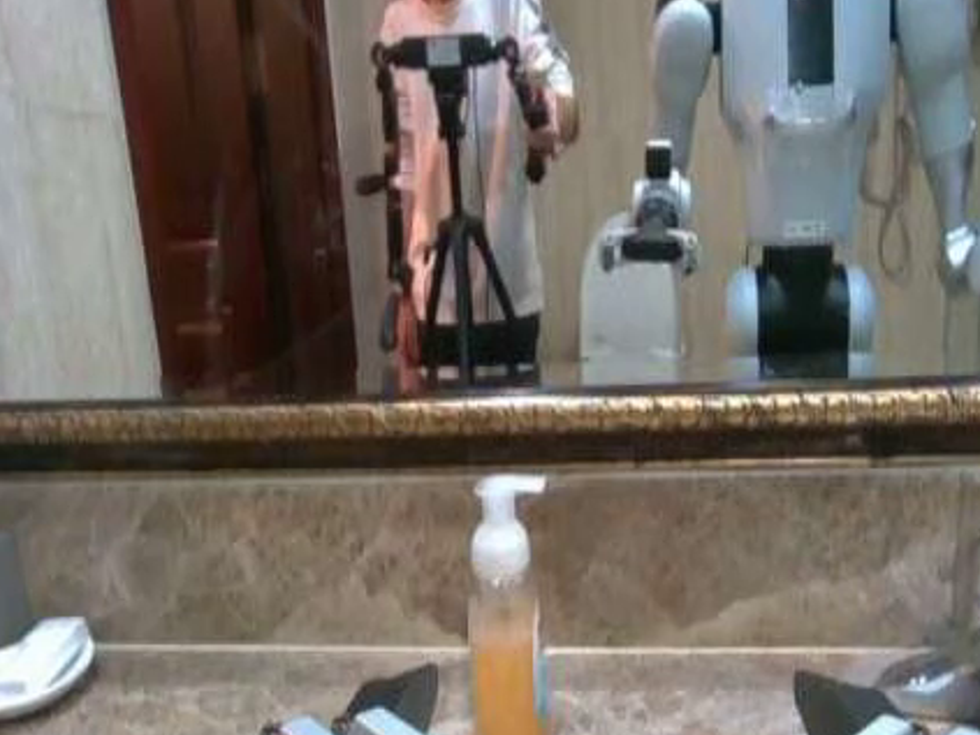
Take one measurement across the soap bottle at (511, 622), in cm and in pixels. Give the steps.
True size ≈ 5.2 cm
Edges: (468, 623), (538, 622)
Size in pixels = √((538 − 468)² + (623 − 622)²) = 70 px
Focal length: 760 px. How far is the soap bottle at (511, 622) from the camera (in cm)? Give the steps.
Distance = focal length × true size ÷ size in pixels = 760 × 5.2 ÷ 70 = 56.5 cm
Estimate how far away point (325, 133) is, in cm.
198.0
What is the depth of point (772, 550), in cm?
66.3
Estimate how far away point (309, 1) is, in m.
1.918
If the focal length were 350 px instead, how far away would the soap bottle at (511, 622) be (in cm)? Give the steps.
Distance = focal length × true size ÷ size in pixels = 350 × 5.2 ÷ 70 = 26.0 cm
